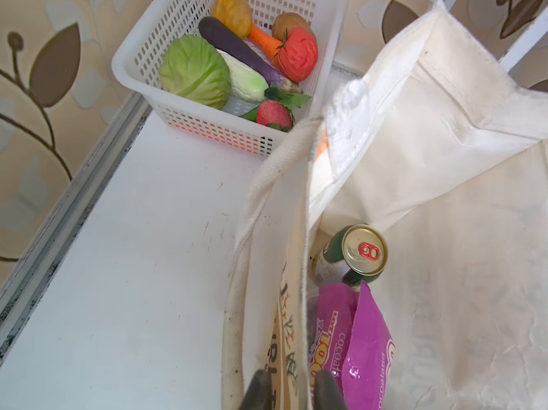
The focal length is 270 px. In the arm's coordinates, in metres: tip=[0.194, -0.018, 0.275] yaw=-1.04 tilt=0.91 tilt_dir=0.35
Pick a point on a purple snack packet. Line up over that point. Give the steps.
Purple snack packet: pixel (352, 346)
Spot straight below the gripper: (291, 389)
Error right in the image ≈ 0.079 m
Error up in the image ≈ 0.020 m
Image right, in the arm's axes = (cos(yaw), sin(yaw)) = (cos(-1.04), sin(-1.04)) = (0.506, -0.862)
Image up, in the arm's axes = (-sin(yaw), cos(yaw)) = (0.862, 0.506)
Move = error right × image right + error up × image up = 0.079 × (0.506, -0.862) + 0.020 × (0.862, 0.506) = (0.057, -0.058) m
Target = tip + move = (0.194, -0.018) + (0.057, -0.058) = (0.251, -0.076) m
Length of the move = √(0.057² + (-0.058)²) = 0.081 m
Already lined up (within 0.02 m)? 0.081 ≥ 0.02, so no
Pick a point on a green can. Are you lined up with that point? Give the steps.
Green can: pixel (352, 258)
Spot straight below the gripper: (291, 389)
Error right in the image ≈ 0.103 m
Error up in the image ≈ 0.104 m
Image right, in the arm's axes = (cos(yaw), sin(yaw)) = (cos(-1.04), sin(-1.04)) = (0.506, -0.862)
Image up, in the arm's axes = (-sin(yaw), cos(yaw)) = (0.862, 0.506)
Move = error right × image right + error up × image up = 0.103 × (0.506, -0.862) + 0.104 × (0.862, 0.506) = (0.142, -0.036) m
Target = tip + move = (0.194, -0.018) + (0.142, -0.036) = (0.336, -0.054) m
Length of the move = √(0.142² + (-0.036)²) = 0.146 m
Lined up (within 0.02 m)? 0.146 ≥ 0.02, so no
